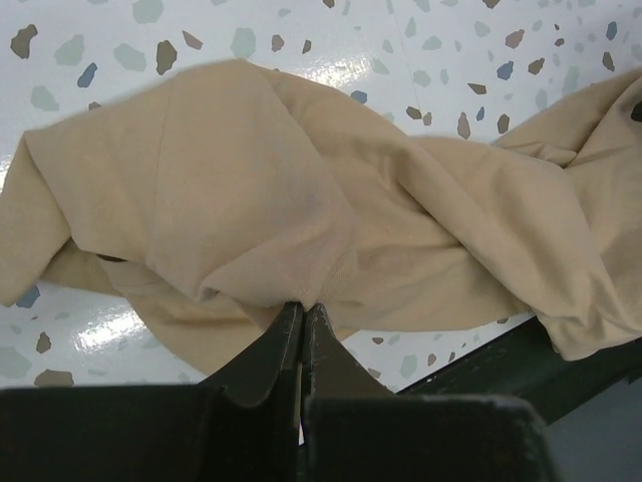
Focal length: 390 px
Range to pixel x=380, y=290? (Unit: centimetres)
about 27.3 centimeters
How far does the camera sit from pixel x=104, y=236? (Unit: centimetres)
about 20.6 centimeters
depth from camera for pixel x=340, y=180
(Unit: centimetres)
about 27.4 centimeters
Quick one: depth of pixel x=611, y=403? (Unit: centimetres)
about 40.7 centimeters
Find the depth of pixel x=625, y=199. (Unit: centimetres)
about 32.1 centimeters
